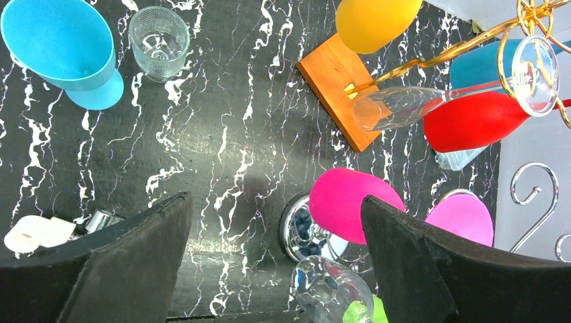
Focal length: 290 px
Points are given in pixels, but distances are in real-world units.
The distance separating the point at (x=450, y=34) and the point at (x=217, y=251) is roughly 29 in.
From the look of it, the point at (x=54, y=75) is 13 in from the camera.
Of the point at (x=330, y=263) and the point at (x=217, y=251), the shallower in depth is the point at (x=330, y=263).
Looking through the camera, the point at (x=398, y=30) is about 14 in away.
The distance between the lens and the point at (x=101, y=112) is 16 in.
